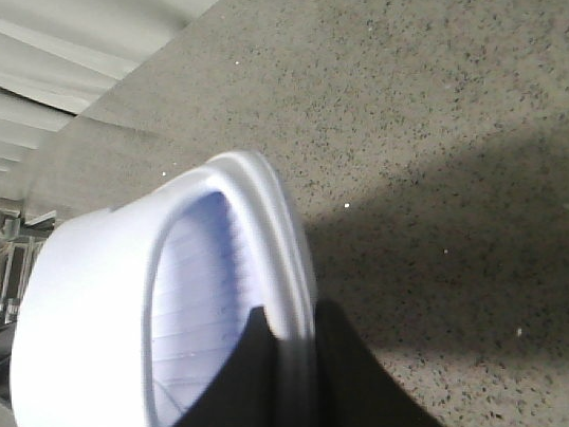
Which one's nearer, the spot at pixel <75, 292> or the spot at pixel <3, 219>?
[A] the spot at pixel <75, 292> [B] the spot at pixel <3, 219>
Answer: [A]
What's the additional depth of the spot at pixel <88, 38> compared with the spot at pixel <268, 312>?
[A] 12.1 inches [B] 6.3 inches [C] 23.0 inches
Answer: [C]
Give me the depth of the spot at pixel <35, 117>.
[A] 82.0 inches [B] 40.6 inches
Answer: [B]
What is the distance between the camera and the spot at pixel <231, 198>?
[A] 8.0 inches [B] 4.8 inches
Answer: [B]
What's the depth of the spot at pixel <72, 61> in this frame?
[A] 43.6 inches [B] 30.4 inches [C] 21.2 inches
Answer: [B]
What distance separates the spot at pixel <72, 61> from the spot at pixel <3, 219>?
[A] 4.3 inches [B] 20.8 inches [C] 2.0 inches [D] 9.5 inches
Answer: [B]
